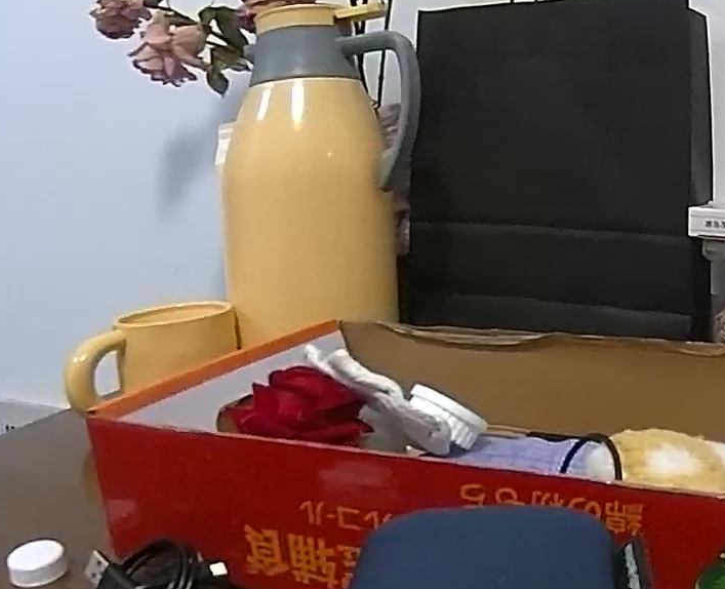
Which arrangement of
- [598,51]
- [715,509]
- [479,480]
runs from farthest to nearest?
[598,51]
[479,480]
[715,509]

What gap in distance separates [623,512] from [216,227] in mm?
833

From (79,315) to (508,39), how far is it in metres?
0.827

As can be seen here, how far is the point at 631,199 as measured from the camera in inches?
22.82

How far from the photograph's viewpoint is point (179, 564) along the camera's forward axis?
285mm

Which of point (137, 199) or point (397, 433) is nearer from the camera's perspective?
point (397, 433)

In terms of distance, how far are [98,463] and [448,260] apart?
418mm

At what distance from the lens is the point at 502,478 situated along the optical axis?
0.230m

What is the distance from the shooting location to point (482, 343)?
47.2 cm

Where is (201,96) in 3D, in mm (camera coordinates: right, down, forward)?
(-215, -267, 979)

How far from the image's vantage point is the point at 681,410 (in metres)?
0.416

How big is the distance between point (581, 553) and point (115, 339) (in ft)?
1.549

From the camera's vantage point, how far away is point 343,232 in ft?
1.926

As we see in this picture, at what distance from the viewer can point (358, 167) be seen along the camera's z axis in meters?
0.586

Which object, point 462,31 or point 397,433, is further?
point 462,31

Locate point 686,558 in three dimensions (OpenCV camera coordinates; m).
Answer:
(0.097, 0.077, 0.204)

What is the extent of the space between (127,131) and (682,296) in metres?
0.813

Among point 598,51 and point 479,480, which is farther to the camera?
point 598,51

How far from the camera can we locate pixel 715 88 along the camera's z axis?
2.082 feet

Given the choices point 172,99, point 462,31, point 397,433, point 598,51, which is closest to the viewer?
point 397,433

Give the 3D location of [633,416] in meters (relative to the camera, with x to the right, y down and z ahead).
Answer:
(0.161, 0.070, 0.431)

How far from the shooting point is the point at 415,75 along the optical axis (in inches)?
22.52

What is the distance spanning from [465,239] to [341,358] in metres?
0.378
